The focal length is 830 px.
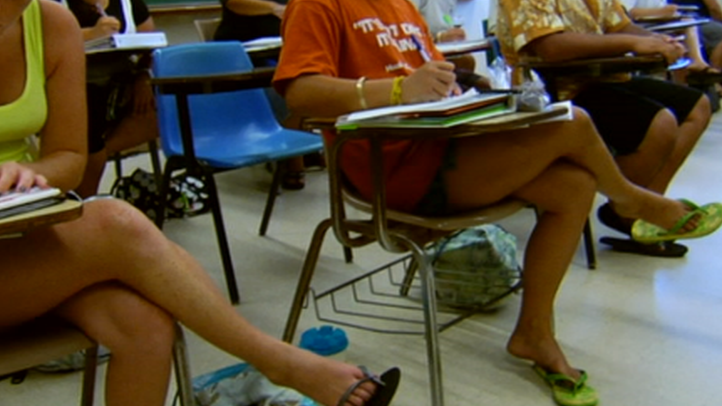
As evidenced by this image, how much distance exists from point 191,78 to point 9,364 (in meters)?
1.22

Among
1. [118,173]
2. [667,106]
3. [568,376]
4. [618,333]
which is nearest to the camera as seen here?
[568,376]

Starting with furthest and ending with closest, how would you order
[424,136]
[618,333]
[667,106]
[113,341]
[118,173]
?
[118,173]
[667,106]
[618,333]
[424,136]
[113,341]

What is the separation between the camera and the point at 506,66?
3.00m

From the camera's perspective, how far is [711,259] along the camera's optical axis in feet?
9.36

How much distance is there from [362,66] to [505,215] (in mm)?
485

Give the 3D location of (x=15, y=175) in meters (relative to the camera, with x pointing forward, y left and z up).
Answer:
(1.25, 0.50, 0.04)

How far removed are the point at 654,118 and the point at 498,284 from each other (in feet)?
2.51

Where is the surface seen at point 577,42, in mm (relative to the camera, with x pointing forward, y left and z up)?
(2585, -693, 512)

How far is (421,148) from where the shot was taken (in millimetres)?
1899

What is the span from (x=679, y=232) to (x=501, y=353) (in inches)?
21.9

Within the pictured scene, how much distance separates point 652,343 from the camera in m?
2.22

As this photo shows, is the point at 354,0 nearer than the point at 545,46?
Yes

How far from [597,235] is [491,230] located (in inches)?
33.0

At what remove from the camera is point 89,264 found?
4.27 ft

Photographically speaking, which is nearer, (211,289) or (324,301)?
(211,289)

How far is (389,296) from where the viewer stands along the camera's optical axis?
8.60 ft

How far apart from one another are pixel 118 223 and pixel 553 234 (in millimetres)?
1066

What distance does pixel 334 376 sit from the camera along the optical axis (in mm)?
1426

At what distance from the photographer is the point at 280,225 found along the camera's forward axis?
11.3 ft

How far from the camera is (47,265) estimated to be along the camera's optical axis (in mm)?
1278

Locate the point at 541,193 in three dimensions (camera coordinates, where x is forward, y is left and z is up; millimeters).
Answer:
(1932, -427, 23)

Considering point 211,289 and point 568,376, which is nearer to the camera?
point 211,289
